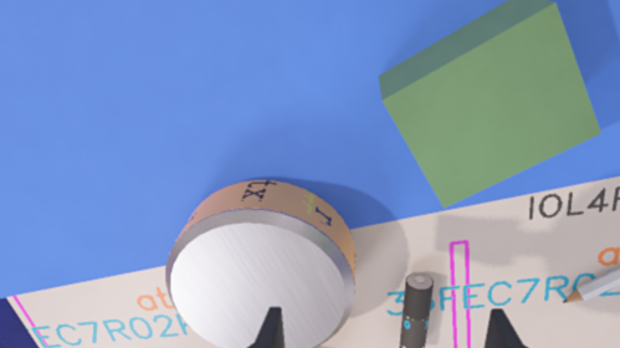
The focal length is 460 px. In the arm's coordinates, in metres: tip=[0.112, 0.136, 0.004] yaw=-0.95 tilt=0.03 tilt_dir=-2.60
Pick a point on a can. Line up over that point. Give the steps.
Can: at (264, 266)
Spot straight below the gripper: (377, 214)
Offset right in the image ≈ -0.049 m
Offset up in the image ≈ -0.005 m
Image right, in the arm's axes = (cos(yaw), sin(yaw)) = (cos(-0.95), sin(-0.95)) = (0.582, -0.813)
Image up, in the arm's axes = (-sin(yaw), cos(yaw)) = (0.813, 0.582)
Move = offset right × image right + offset up × image up = -0.049 × (0.582, -0.813) + (-0.005) × (0.813, 0.582) = (-0.033, 0.037) m
New position = tip + move = (0.112, 0.136) + (-0.033, 0.037) = (0.079, 0.173) m
Length of the move = √((-0.033)² + 0.037²) = 0.050 m
Lined up already (within 0.02 m)? 0.050 ≥ 0.02, so no
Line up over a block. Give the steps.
Block: at (491, 98)
Spot straight below the gripper: (377, 214)
Offset right in the image ≈ 0.036 m
Offset up in the image ≈ 0.068 m
Image right, in the arm's axes = (cos(yaw), sin(yaw)) = (cos(-0.95), sin(-0.95)) = (0.582, -0.813)
Image up, in the arm's axes = (-sin(yaw), cos(yaw)) = (0.813, 0.582)
Move = offset right × image right + offset up × image up = 0.036 × (0.582, -0.813) + 0.068 × (0.813, 0.582) = (0.076, 0.010) m
New position = tip + move = (0.112, 0.136) + (0.076, 0.010) = (0.188, 0.146) m
Length of the move = √(0.076² + 0.010²) = 0.077 m
Lined up already (within 0.02 m)? 0.077 ≥ 0.02, so no
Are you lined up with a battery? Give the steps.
Battery: at (415, 315)
Spot straight below the gripper: (377, 214)
Offset right in the image ≈ 0.021 m
Offset up in the image ≈ -0.052 m
Image right, in the arm's axes = (cos(yaw), sin(yaw)) = (cos(-0.95), sin(-0.95)) = (0.582, -0.813)
Image up, in the arm's axes = (-sin(yaw), cos(yaw)) = (0.813, 0.582)
Move = offset right × image right + offset up × image up = 0.021 × (0.582, -0.813) + (-0.052) × (0.813, 0.582) = (-0.030, -0.047) m
New position = tip + move = (0.112, 0.136) + (-0.030, -0.047) = (0.082, 0.089) m
Length of the move = √((-0.030)² + (-0.047)²) = 0.056 m
Lined up (within 0.02 m)? 0.056 ≥ 0.02, so no
